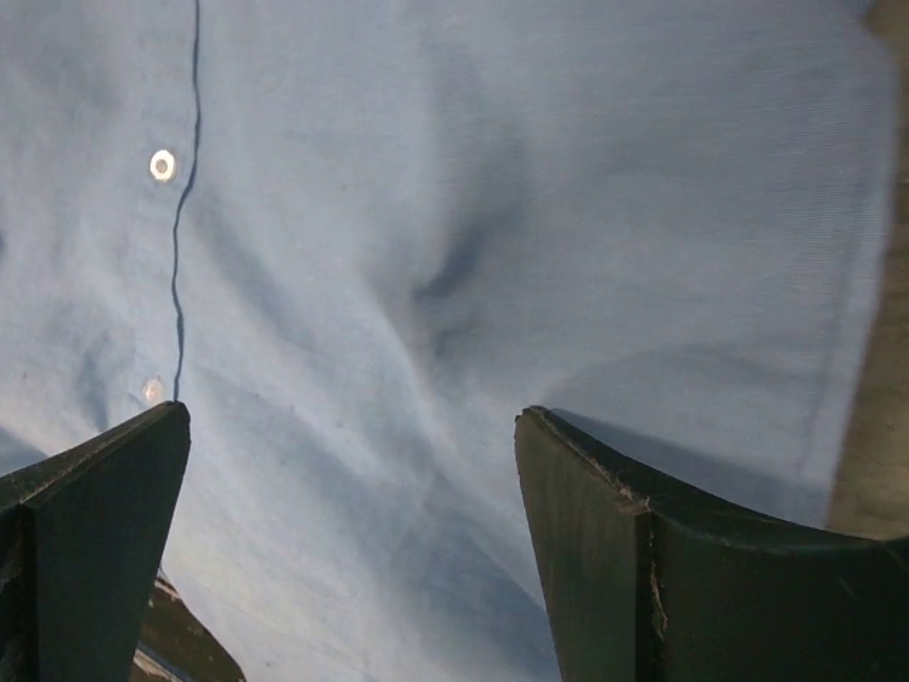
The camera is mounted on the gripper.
With respect to the gripper tips, the lateral displacement of the cloth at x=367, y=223 is 0.3 cm right.
The depth of the cloth is 17.6 cm.
